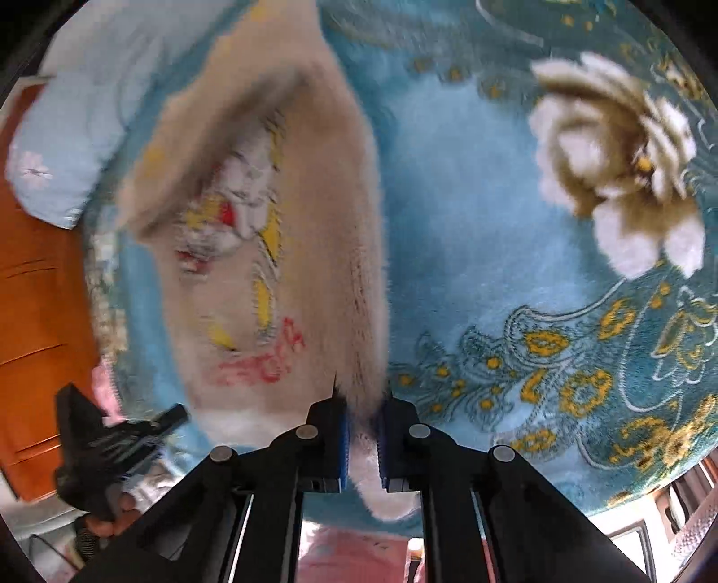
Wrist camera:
The spot at (x=559, y=218) is how far from the camera? Use cm. A rough figure will do. Number only. 11
So how far away from us is the spot at (x=542, y=192) in this picture? Use cm. A rough figure will do. Number only. 11
What's the depth of the spot at (x=545, y=173) in this frame? Use cm. A rough figure will do. Number only. 11
Depth reading at the spot at (x=536, y=158)? Use cm. A rough figure will do. Number only. 11
Camera distance of the spot at (x=504, y=123)? Use cm. A rough figure will do. Number only. 11
What's the range from the camera to the spot at (x=579, y=181)? Use cm. A rough figure will do. Number only. 10
Say the depth of the spot at (x=587, y=272). Use cm. A rough figure will do. Number only. 11
